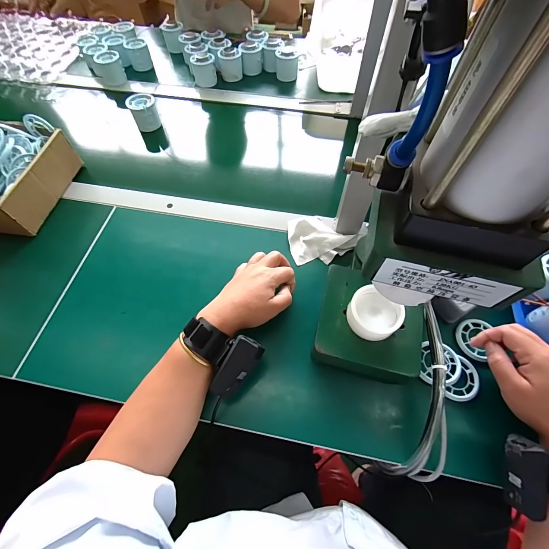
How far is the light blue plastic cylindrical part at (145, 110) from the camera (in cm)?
60.7
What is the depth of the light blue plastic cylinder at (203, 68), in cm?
68.9
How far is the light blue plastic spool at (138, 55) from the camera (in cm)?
73.4
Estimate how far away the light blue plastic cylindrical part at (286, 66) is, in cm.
70.4
